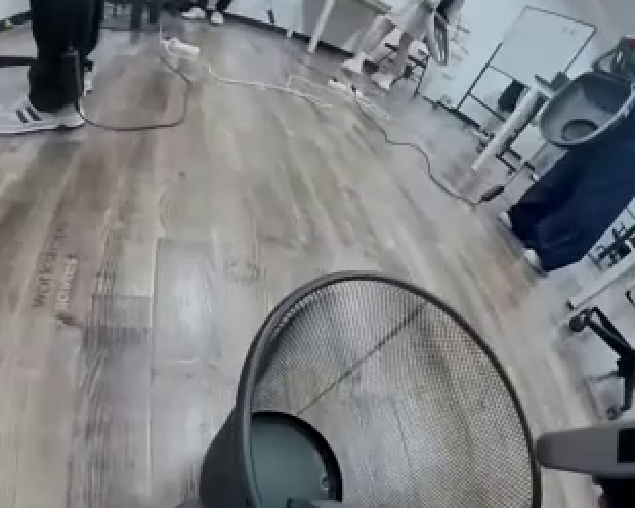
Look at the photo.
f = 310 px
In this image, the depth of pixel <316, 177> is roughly 38 inches.
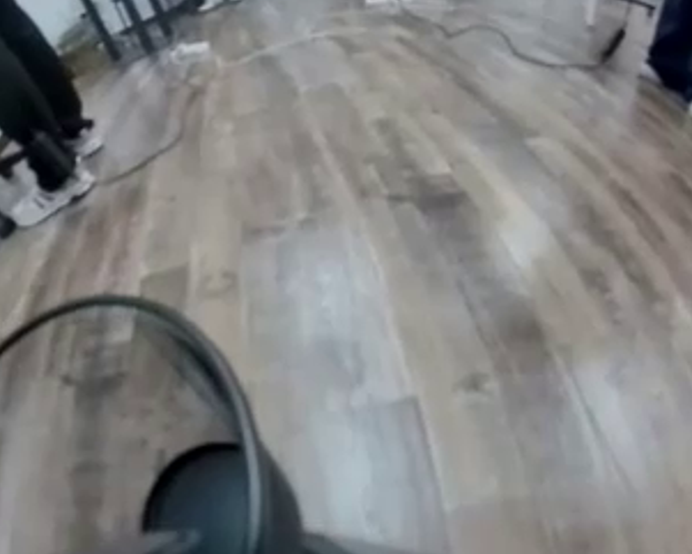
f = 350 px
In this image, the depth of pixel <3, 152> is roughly 55 inches.
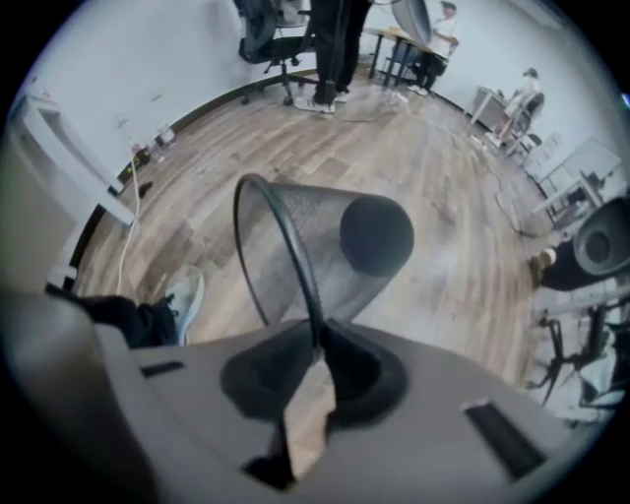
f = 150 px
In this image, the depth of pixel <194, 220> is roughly 17 inches.
